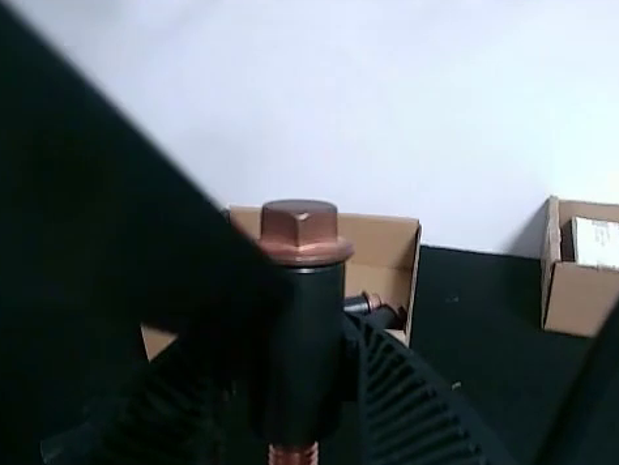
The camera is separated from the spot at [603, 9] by 38.5 cm.
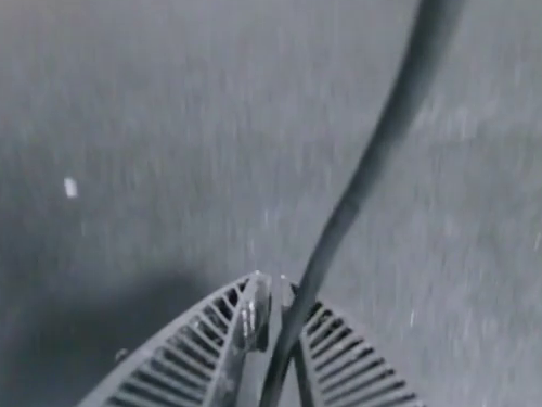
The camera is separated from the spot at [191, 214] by 20.4 cm.
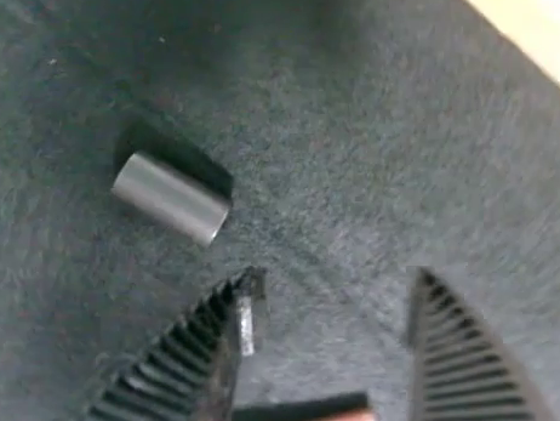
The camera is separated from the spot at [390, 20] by 19.9 cm.
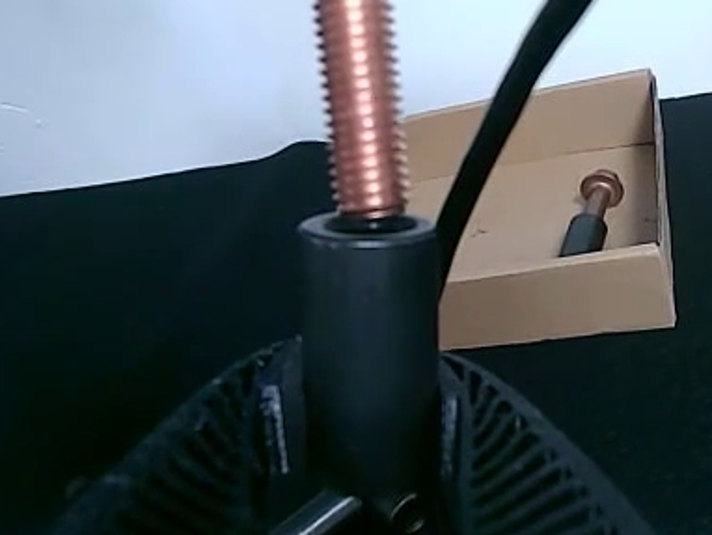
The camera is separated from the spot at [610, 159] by 44.3 cm.
